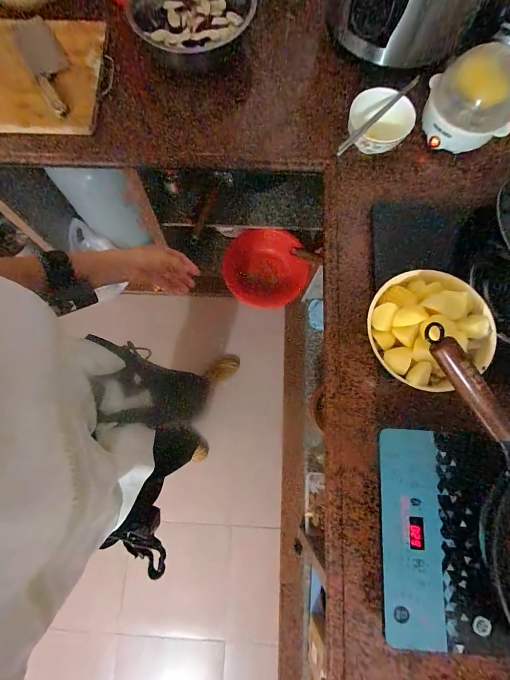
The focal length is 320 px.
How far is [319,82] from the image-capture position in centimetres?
75.1

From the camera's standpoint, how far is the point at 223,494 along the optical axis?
122.5cm

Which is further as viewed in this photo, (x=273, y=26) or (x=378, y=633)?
(x=273, y=26)

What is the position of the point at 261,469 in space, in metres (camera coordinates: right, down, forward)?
(0.023, 0.532, 1.257)

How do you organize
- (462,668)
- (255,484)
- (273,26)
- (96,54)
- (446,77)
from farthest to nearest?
1. (255,484)
2. (273,26)
3. (96,54)
4. (446,77)
5. (462,668)

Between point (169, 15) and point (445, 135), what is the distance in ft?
2.081

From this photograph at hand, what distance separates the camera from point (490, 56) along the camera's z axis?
1.870 feet

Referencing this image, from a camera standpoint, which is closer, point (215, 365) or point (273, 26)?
point (273, 26)

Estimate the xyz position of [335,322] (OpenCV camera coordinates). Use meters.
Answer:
(0.142, -0.027, 0.586)

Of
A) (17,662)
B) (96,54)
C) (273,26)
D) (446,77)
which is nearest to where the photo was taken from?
(17,662)

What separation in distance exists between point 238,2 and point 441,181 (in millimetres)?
571

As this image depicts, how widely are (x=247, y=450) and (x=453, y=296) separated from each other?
1.008 meters

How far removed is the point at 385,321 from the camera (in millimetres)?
510

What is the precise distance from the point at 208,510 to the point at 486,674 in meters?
0.927

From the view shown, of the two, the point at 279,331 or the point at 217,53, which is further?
the point at 279,331

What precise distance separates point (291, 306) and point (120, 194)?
2.353 feet

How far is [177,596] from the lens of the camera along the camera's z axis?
3.532 ft

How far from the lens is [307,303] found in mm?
1356

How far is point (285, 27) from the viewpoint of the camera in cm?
75.8

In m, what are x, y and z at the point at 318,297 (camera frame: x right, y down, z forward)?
(0.247, -0.160, 1.296)

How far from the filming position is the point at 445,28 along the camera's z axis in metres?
0.728

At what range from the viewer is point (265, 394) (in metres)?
1.340

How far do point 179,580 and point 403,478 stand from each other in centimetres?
103.5
